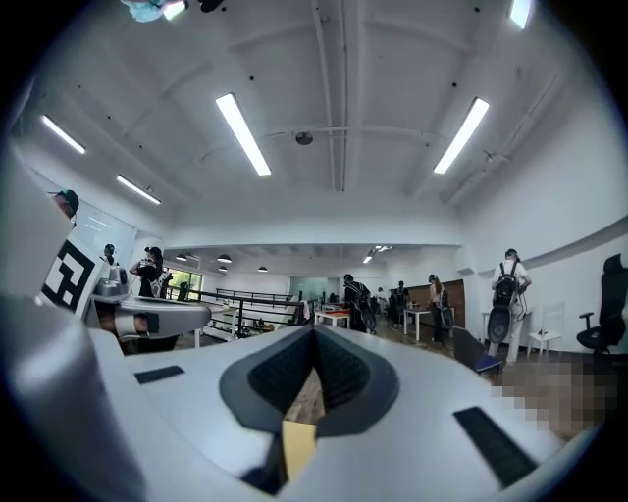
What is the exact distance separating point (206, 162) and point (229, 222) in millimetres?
1512

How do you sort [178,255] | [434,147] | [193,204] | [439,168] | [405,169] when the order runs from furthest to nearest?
[178,255] > [193,204] > [405,169] > [434,147] > [439,168]

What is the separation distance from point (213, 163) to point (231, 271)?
4.262 m

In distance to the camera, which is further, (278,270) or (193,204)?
(278,270)

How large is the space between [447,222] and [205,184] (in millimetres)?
6111

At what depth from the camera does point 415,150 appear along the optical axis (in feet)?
6.644

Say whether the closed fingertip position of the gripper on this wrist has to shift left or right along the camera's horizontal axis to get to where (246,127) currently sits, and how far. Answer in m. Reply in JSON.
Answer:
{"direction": "left", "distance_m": 0.775}

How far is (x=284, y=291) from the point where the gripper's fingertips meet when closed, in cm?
539.9

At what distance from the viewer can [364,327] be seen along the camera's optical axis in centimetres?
290.7

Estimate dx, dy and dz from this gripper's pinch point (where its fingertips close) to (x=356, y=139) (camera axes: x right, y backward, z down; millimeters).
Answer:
(635, -1848, -1833)

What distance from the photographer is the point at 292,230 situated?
308.4cm

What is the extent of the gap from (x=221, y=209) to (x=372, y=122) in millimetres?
3945

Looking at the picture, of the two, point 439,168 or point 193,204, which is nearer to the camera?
point 439,168

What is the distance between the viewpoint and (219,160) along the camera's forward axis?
8.296ft

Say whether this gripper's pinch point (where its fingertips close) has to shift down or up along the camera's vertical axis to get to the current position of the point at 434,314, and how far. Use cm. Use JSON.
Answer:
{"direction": "down", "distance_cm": 142.7}

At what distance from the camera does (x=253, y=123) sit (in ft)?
6.093

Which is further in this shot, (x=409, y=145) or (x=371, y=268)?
(x=371, y=268)

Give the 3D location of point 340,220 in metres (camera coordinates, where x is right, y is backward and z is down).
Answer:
(0.489, -3.036, -0.688)

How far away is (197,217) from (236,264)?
254.5 cm

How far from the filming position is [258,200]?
11.227ft

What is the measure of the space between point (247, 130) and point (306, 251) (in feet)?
14.840

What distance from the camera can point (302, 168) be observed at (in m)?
2.830

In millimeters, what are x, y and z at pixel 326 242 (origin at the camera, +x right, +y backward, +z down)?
(191, -2923, -204)

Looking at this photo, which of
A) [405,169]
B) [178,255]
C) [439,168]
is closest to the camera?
[439,168]

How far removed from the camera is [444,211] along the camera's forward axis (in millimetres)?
2812

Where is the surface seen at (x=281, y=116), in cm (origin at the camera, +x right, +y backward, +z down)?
(-54.9, -178.0, -212.1)

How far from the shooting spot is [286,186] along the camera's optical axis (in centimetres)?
339.3
